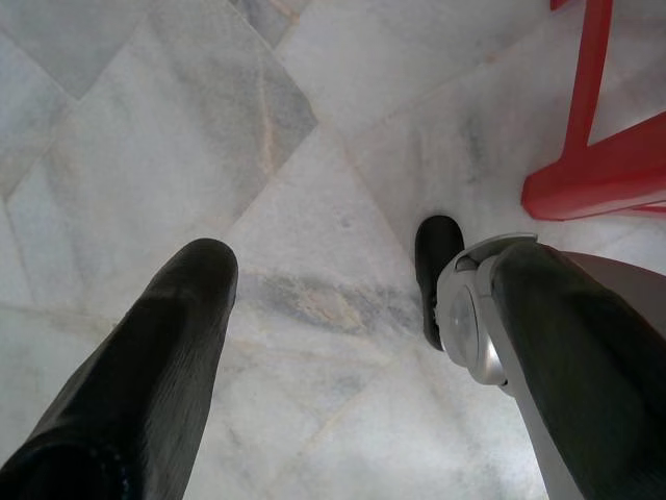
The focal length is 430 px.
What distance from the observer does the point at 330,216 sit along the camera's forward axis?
63.3cm

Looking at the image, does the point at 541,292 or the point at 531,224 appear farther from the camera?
the point at 531,224

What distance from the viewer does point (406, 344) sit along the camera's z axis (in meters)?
0.63

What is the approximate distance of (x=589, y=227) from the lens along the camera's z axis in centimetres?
58.7

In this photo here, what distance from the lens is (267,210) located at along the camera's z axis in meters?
0.65

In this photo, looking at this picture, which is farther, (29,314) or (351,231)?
(29,314)

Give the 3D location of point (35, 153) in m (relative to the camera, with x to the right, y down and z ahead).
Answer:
(-0.485, -0.158, 0.692)

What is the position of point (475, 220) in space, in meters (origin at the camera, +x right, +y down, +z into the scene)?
(0.210, -0.042, 0.606)

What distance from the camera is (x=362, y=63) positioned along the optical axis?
612mm

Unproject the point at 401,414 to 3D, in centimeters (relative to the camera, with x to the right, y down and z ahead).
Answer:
(10.9, 25.1, 63.6)

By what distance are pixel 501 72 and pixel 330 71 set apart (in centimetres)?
24.4

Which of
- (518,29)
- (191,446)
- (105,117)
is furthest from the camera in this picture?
(105,117)

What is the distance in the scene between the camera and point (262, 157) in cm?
64.0

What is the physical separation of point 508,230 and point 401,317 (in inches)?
7.89

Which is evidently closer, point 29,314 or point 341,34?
point 341,34

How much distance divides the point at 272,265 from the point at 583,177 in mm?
430

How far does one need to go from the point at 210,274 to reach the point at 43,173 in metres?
0.76

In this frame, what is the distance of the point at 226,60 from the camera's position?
2.092ft

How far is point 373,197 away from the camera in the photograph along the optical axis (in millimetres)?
623

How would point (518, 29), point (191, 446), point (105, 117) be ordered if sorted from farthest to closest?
point (105, 117) > point (518, 29) > point (191, 446)

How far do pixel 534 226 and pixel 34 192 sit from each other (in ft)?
2.59

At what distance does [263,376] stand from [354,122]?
415mm

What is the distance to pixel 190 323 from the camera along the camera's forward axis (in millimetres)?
71
